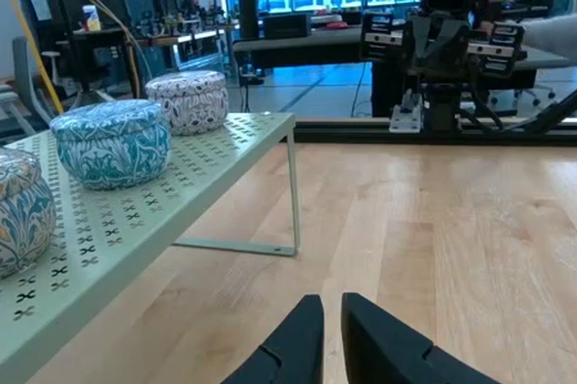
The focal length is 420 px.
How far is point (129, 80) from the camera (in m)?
4.244
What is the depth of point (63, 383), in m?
0.287
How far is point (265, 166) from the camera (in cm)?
64.7
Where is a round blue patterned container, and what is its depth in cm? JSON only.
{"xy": [112, 135], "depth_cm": 21.2}
